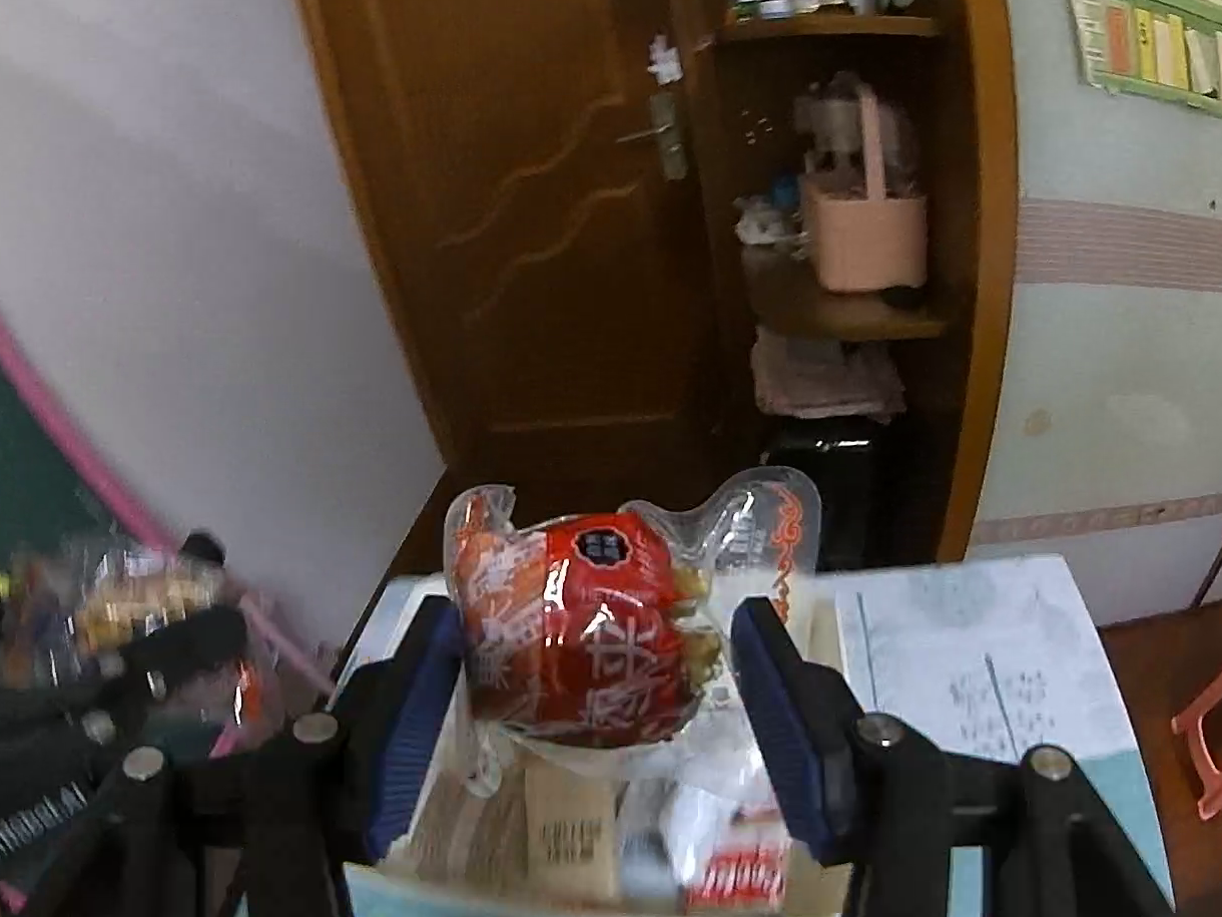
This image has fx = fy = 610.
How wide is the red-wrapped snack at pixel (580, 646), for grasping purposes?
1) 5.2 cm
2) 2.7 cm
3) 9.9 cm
1
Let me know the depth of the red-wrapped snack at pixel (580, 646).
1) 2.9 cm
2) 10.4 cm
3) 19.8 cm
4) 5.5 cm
2
